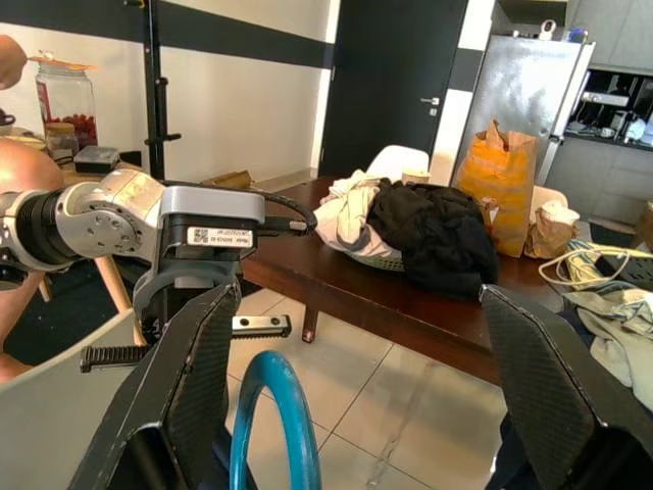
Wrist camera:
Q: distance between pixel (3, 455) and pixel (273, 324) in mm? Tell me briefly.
Roughly 306 mm in a straight line.
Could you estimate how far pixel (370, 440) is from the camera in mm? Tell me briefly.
Looks like 1132 mm.
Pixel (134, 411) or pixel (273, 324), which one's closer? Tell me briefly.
It looks like pixel (134, 411) is nearer.
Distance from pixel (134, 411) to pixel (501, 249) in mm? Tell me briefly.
About 993 mm, straight-line.
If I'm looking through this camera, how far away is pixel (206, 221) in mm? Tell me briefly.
About 212 mm.
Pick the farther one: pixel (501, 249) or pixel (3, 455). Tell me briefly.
It would be pixel (501, 249).
